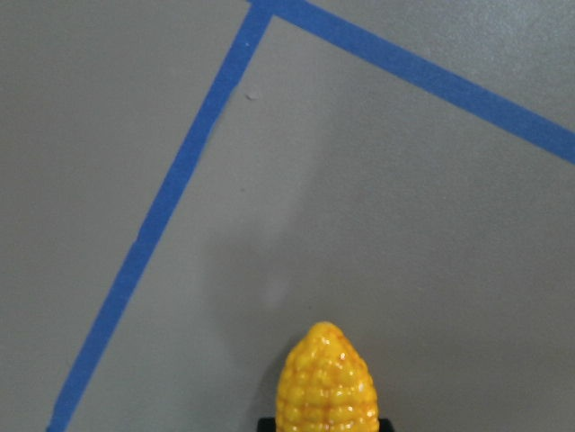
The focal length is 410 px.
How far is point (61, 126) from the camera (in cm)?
18.2
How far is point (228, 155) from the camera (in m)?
0.173
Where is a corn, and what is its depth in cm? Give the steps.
Position in the image: (326, 391)
Edges: (280, 377), (370, 377)
Size in pixels = 370 - 280 = 90 px
Actual size ~ 3.2 cm
Distance = focal length * actual size / size in pixels = 410 * 3.2 / 90 = 14.6 cm
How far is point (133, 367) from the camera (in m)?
0.186
